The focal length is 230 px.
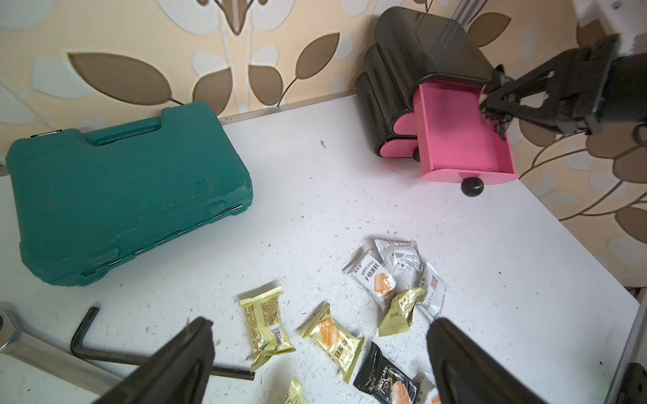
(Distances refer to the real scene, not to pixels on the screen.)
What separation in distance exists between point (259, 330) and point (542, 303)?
1.656 feet

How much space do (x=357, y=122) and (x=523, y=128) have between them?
1.489ft

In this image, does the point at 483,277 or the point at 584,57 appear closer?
the point at 584,57

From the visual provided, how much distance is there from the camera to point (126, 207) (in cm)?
27.1

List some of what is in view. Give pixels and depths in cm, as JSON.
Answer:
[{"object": "yellow-green packets", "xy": [268, 327], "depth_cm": 27.1}]

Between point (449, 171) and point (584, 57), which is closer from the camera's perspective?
point (584, 57)

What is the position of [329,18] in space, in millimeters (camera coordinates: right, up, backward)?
(13, 323, -425)

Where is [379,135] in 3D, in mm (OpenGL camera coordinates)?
(116, 125, -460)

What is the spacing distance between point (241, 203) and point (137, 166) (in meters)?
0.137

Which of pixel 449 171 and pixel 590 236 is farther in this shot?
pixel 590 236

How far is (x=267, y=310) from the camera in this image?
288 mm

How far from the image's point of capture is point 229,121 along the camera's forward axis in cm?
45.7

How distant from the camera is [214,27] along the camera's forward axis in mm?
338

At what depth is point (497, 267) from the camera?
1.410 ft

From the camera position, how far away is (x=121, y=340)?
0.836ft

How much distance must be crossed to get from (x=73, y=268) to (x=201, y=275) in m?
0.124

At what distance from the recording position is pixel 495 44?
1.916ft

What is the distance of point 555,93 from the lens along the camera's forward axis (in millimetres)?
232
